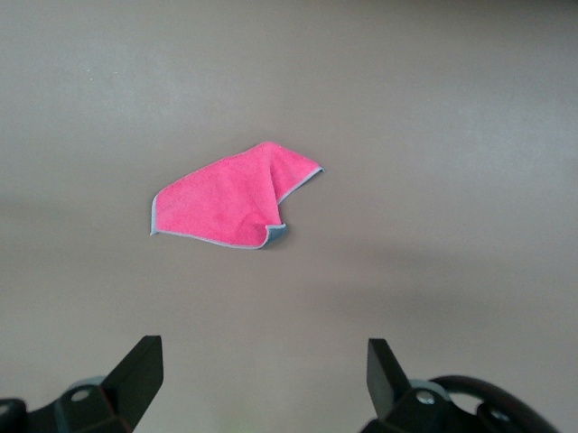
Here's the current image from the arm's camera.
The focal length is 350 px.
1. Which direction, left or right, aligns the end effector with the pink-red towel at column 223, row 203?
left
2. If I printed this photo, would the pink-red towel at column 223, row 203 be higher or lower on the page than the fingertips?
higher
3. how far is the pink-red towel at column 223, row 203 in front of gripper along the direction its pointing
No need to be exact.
16 inches
